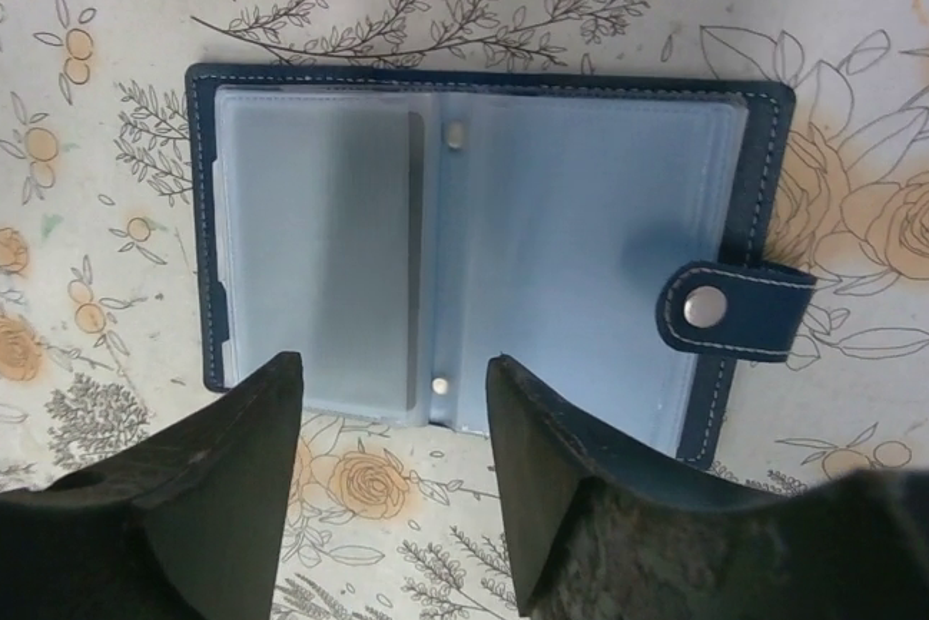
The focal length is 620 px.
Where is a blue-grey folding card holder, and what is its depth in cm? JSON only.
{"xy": [455, 218], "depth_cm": 16.7}
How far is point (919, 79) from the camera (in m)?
0.137
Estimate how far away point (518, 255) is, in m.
0.165
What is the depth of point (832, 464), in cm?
16.8
